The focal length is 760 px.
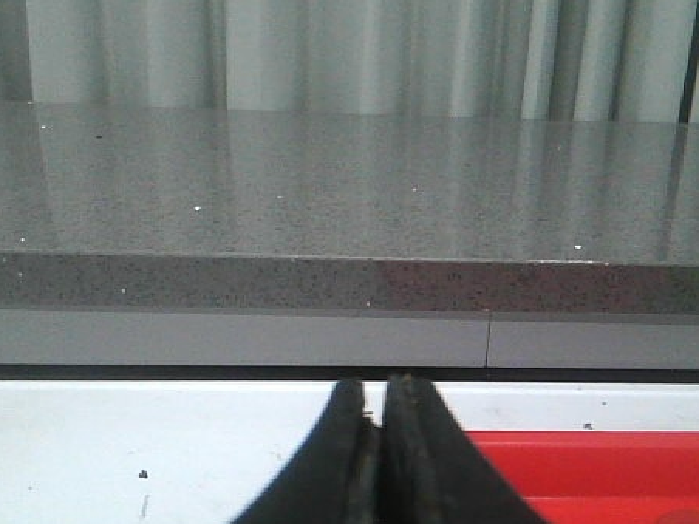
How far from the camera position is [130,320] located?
548 millimetres

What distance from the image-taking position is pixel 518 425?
499 millimetres

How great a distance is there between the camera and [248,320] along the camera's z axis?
547 mm

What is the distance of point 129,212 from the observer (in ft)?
2.011

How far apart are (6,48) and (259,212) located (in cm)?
66.2

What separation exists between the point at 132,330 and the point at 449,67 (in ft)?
1.938

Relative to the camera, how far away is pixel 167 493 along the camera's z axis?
1.410 ft

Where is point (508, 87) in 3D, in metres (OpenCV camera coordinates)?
(0.213, -0.235, 1.010)

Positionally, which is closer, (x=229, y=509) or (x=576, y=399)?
(x=229, y=509)

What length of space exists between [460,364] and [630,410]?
12.3 cm

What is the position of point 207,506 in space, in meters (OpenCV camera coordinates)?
(-0.077, 0.133, 0.419)

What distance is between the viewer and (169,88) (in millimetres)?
1059

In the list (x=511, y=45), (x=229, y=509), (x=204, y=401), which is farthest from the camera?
(x=511, y=45)

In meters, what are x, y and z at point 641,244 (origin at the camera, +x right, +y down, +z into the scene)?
(0.217, -0.013, 0.556)

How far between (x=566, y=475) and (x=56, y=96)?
35.33 inches

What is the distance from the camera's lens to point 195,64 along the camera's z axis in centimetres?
104.3

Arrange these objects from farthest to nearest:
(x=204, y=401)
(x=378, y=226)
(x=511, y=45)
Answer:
1. (x=511, y=45)
2. (x=378, y=226)
3. (x=204, y=401)

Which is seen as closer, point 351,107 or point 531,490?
point 531,490

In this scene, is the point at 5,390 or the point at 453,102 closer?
the point at 5,390

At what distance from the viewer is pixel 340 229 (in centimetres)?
57.8

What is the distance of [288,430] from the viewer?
492 mm

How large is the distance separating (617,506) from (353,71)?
2.353 feet

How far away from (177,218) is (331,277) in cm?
14.6
